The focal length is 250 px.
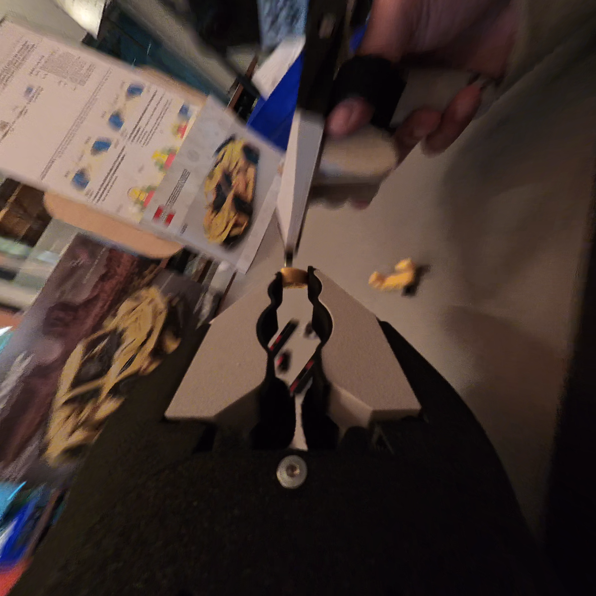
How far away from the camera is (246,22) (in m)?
0.161

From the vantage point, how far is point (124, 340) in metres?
0.435

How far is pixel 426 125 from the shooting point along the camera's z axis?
147mm

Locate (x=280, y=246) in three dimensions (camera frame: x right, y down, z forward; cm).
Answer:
(-2.9, -8.3, 40.8)

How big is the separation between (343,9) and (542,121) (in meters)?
0.148

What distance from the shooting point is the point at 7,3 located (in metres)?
2.602

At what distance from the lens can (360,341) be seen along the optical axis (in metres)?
0.086

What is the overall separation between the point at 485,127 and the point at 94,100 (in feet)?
2.055

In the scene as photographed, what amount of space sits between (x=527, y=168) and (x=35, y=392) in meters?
0.614

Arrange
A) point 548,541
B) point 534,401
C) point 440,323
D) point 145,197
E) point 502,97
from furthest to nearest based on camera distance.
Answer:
1. point 145,197
2. point 502,97
3. point 440,323
4. point 534,401
5. point 548,541

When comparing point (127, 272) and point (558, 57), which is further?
point (127, 272)

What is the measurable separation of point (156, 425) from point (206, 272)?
3.758 m

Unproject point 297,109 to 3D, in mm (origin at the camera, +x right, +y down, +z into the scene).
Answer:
(0, -91, 121)

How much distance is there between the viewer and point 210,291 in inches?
20.70

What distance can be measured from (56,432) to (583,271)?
60.2cm

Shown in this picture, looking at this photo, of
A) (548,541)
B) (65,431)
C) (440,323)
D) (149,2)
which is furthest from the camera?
(149,2)

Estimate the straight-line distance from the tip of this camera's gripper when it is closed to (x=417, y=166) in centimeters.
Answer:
17.7

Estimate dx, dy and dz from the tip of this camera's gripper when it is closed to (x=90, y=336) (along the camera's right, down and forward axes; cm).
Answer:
(-34.1, 7.8, 25.7)

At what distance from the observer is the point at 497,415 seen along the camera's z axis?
119 millimetres

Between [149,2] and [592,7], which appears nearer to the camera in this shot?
[592,7]

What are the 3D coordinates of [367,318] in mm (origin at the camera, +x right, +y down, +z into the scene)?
(27, 8, 97)

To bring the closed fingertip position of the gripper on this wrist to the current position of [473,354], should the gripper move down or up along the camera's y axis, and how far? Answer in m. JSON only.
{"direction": "down", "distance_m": 0.046}

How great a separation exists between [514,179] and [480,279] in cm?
7.1

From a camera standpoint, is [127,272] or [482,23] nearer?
[482,23]

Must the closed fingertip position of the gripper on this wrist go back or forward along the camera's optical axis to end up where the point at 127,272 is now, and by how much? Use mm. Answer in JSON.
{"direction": "forward", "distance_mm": 296}

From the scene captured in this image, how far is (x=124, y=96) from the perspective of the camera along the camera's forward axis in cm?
47.0

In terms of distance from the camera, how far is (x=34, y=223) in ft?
11.941
